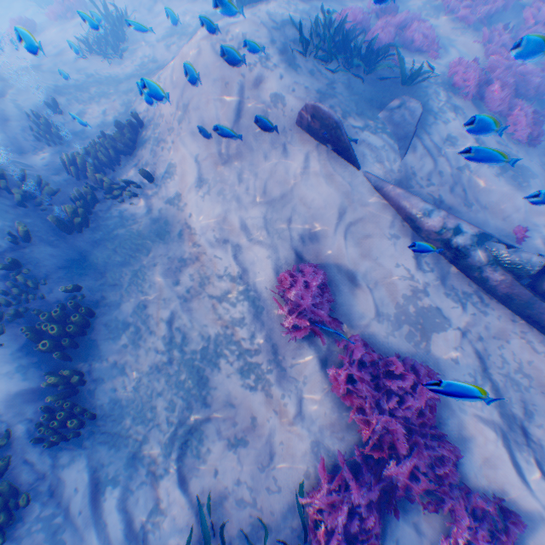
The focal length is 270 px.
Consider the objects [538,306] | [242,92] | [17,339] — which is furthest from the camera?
[242,92]

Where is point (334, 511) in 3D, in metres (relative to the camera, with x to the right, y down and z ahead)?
(1.01, 3.89, 4.44)

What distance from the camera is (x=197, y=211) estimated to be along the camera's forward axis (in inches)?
270

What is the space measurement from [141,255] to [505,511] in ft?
28.1

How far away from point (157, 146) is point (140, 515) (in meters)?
8.55

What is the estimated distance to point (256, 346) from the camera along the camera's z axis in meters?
5.69

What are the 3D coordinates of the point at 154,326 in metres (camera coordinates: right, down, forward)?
(-2.62, 1.20, 6.06)

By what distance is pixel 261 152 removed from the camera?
6.73 m

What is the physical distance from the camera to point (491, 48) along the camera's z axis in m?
8.89

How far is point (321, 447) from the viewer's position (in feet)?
16.7

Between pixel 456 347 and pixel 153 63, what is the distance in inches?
582

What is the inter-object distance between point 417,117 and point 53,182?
10.0 metres

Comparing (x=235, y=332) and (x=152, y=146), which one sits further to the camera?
(x=152, y=146)

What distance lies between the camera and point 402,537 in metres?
4.48

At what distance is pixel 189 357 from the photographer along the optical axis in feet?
19.0

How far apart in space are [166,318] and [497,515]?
22.4 ft

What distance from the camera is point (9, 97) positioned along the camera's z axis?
9.27 meters

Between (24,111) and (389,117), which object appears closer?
(389,117)

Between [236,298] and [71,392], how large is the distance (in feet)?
12.7

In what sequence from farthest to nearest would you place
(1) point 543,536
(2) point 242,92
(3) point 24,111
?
(3) point 24,111, (2) point 242,92, (1) point 543,536

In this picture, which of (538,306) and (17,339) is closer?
(538,306)

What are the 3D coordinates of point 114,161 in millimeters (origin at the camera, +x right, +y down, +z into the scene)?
(-4900, -3447, 8453)

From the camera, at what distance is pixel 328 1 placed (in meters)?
10.4
